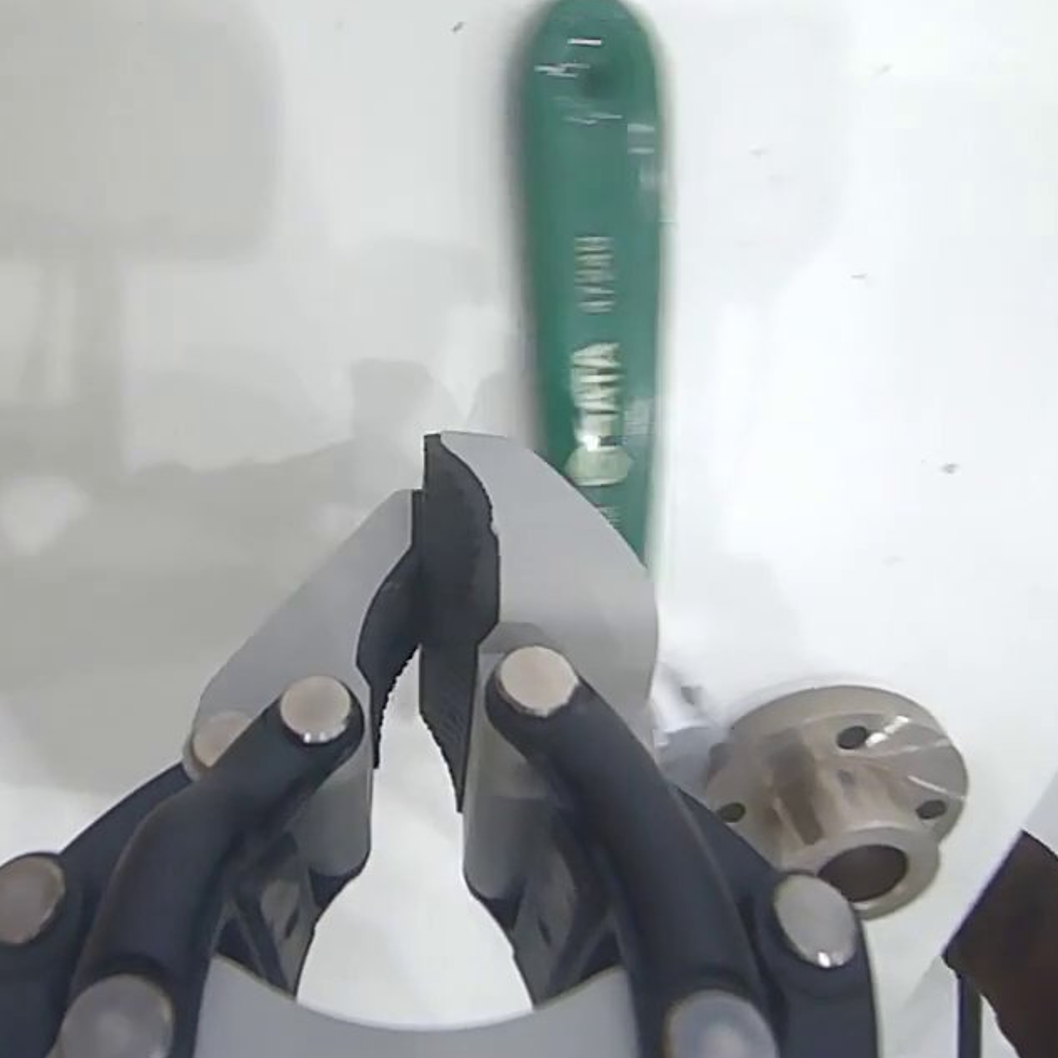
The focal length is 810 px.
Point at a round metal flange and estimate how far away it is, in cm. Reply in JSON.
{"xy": [843, 791], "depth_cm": 15.6}
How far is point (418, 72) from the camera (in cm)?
11.4
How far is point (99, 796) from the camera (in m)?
0.186
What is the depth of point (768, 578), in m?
0.150
